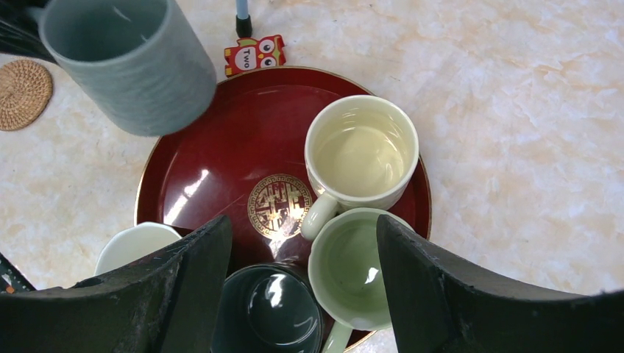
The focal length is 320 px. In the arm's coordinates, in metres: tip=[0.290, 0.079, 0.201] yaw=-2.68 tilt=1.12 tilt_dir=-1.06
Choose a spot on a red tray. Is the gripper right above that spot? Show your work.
Red tray: pixel (226, 167)
Going straight down, the gripper lands at: (318, 237)
Error right in the image ≈ -0.112 m
Error up in the image ≈ 0.083 m
Image right, in the arm's axes = (cos(yaw), sin(yaw)) = (cos(-2.68), sin(-2.68)) = (-0.895, -0.445)
Image up, in the arm's axes = (-sin(yaw), cos(yaw)) = (0.445, -0.895)
Move = error right × image right + error up × image up = -0.112 × (-0.895, -0.445) + 0.083 × (0.445, -0.895) = (0.137, -0.024) m
Goal = tip + move = (0.290, 0.079) + (0.137, -0.024) = (0.427, 0.055) m
Length of the move = √(0.137² + (-0.024)²) = 0.139 m
Lined up (within 0.02 m)? 0.139 ≥ 0.02, so no
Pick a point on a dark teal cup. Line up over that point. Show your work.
Dark teal cup: pixel (269, 320)
Going straight down, the gripper lands at: (318, 237)
Error right in the image ≈ -0.054 m
Error up in the image ≈ -0.074 m
Image right, in the arm's axes = (cos(yaw), sin(yaw)) = (cos(-2.68), sin(-2.68)) = (-0.895, -0.445)
Image up, in the arm's axes = (-sin(yaw), cos(yaw)) = (0.445, -0.895)
Move = error right × image right + error up × image up = -0.054 × (-0.895, -0.445) + (-0.074) × (0.445, -0.895) = (0.015, 0.090) m
Goal = tip + move = (0.290, 0.079) + (0.015, 0.090) = (0.305, 0.169) m
Length of the move = √(0.015² + 0.090²) = 0.091 m
Lined up before the move (within 0.02 m)? 0.091 ≥ 0.02, so no
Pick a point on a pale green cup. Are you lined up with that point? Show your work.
Pale green cup: pixel (343, 266)
Going straight down, the gripper lands at: (318, 237)
Error right in the image ≈ 0.018 m
Error up in the image ≈ -0.022 m
Image right, in the arm's axes = (cos(yaw), sin(yaw)) = (cos(-2.68), sin(-2.68)) = (-0.895, -0.445)
Image up, in the arm's axes = (-sin(yaw), cos(yaw)) = (0.445, -0.895)
Move = error right × image right + error up × image up = 0.018 × (-0.895, -0.445) + (-0.022) × (0.445, -0.895) = (-0.026, 0.012) m
Goal = tip + move = (0.290, 0.079) + (-0.026, 0.012) = (0.264, 0.091) m
Length of the move = √((-0.026)² + 0.012²) = 0.029 m
Lined up (within 0.02 m)? 0.029 ≥ 0.02, so no
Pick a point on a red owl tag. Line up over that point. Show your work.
Red owl tag: pixel (256, 54)
Going straight down, the gripper lands at: (318, 237)
Error right in the image ≈ -0.077 m
Error up in the image ≈ 0.211 m
Image right, in the arm's axes = (cos(yaw), sin(yaw)) = (cos(-2.68), sin(-2.68)) = (-0.895, -0.445)
Image up, in the arm's axes = (-sin(yaw), cos(yaw)) = (0.445, -0.895)
Move = error right × image right + error up × image up = -0.077 × (-0.895, -0.445) + 0.211 × (0.445, -0.895) = (0.163, -0.155) m
Goal = tip + move = (0.290, 0.079) + (0.163, -0.155) = (0.453, -0.076) m
Length of the move = √(0.163² + (-0.155)²) = 0.225 m
Lined up before the move (within 0.02 m)? 0.225 ≥ 0.02, so no
